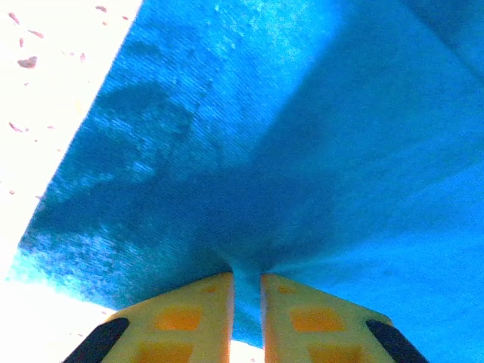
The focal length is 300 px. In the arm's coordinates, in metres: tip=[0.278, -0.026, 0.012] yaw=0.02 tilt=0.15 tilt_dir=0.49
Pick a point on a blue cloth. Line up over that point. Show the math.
Blue cloth: at (247, 290)
Spot straight below the gripper: (245, 285)
Gap right in the image ≈ 0.000 m
Gap up in the image ≈ -0.003 m
Image right, in the arm's axes = (cos(yaw), sin(yaw)) = (cos(0.02), sin(0.02)) = (1.000, 0.020)
Image up, in the arm's axes = (-sin(yaw), cos(yaw)) = (-0.020, 1.000)
Move = gap right · image right + gap up · image up = 0.000 · (1.000, 0.020) + (-0.003) · (-0.020, 1.000) = (0.000, -0.003) m
Goal = tip + move = (0.278, -0.026) + (0.000, -0.003) = (0.278, -0.029) m
Distance to move = √(0.000² + (-0.003)²) = 0.003 m
Lined up before the move (within 0.02 m)? 0.003 < 0.02, so yes
